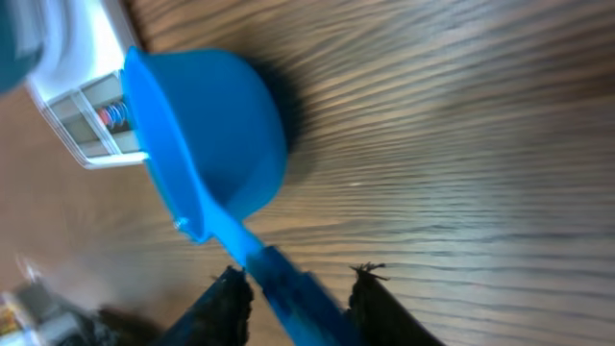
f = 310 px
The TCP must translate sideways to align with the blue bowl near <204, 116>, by 3.7 centimetres to the left.
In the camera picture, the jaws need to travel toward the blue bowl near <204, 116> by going up.
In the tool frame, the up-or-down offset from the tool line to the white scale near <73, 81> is 3.8 centimetres up.
